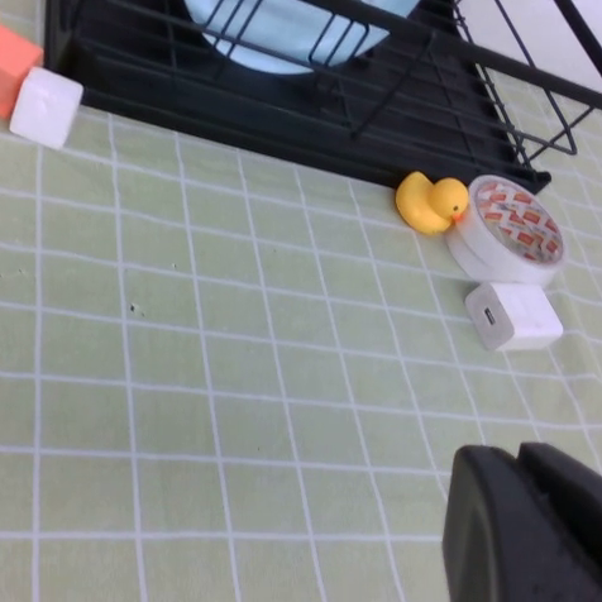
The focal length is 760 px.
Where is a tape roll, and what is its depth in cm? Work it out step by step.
Position in the image: (505, 240)
Endpoints: (463, 216), (563, 265)
Span in pixels = √((563 - 463)² + (265 - 216)²) = 111 px
True span ≈ 8.5 cm
Depth = focal length × true span / span in pixels = 760 × 8.5 / 111 = 58.2 cm
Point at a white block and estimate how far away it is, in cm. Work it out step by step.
Position in the image: (47, 103)
Endpoints: (34, 140), (58, 75)
Span in pixels = √((58 - 34)² + (140 - 75)²) = 69 px
True span ≈ 4.2 cm
Depth = focal length × true span / span in pixels = 760 × 4.2 / 69 = 46.3 cm
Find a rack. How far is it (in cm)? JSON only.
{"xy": [410, 105], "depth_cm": 68.3}
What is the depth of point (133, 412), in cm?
39.5
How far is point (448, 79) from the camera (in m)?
0.736
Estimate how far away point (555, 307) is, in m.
0.601
